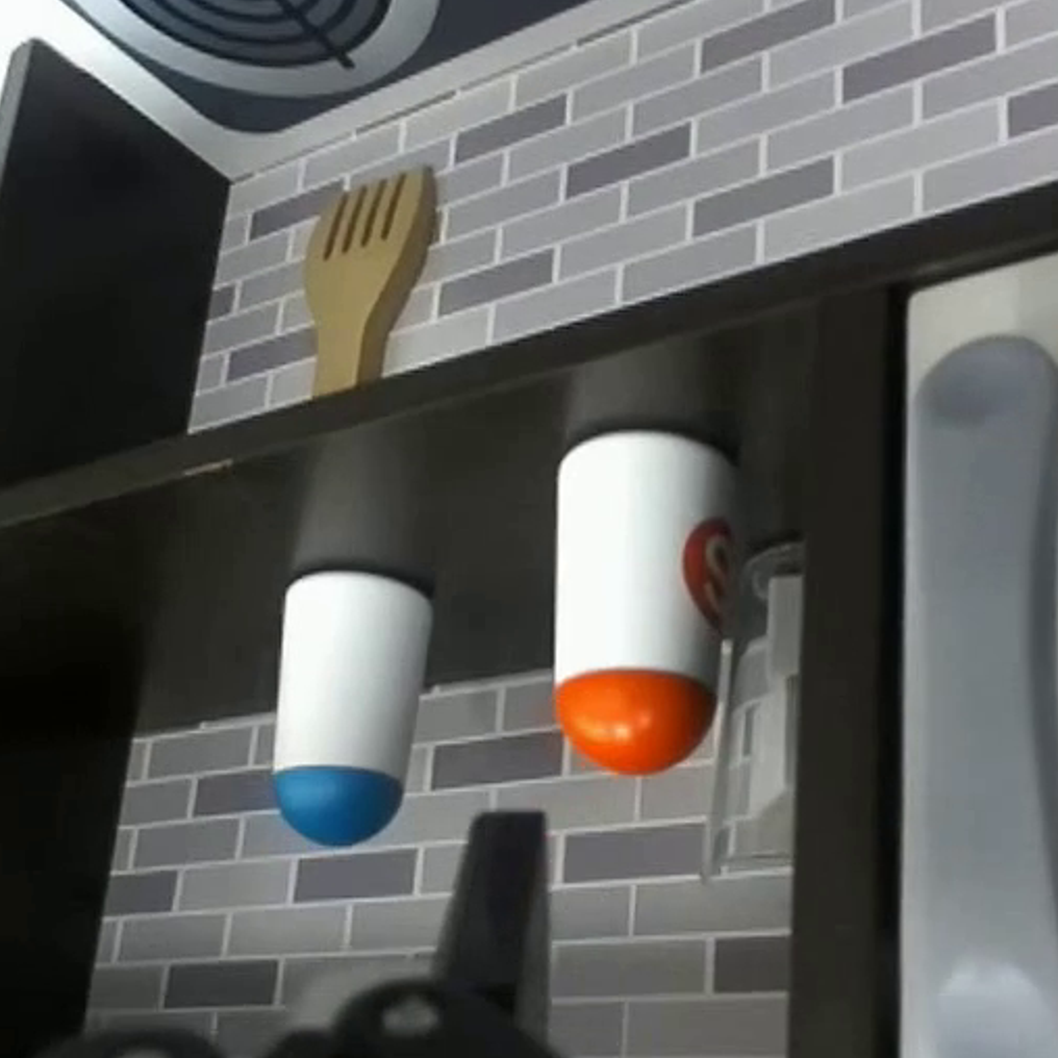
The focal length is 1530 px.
Question: Leaving out the nearer of the grey handle and the blue cap at pixel [338, 800] to the camera, is the grey handle the one left?
(a) yes
(b) no
Answer: (b)

Question: Coming at the grey handle from the side opposite the blue cap at pixel [338, 800]: is that the left or right in the camera image?
(a) right
(b) left
Answer: (a)

Question: Moving a pointer rightward across the image, is the grey handle reached after the orange cap at pixel [634, 713]?
(a) yes
(b) no
Answer: (a)

Question: In a mirror-image copy of this picture, where would the blue cap at pixel [338, 800] be relative to the orange cap at pixel [634, 713]: left or right?
(a) left
(b) right
Answer: (b)

Question: If the two objects were slid sideways until they lined up along the camera's line of sight, which would block the other from view, the grey handle or the blue cap at pixel [338, 800]?
(a) the grey handle
(b) the blue cap
Answer: (a)

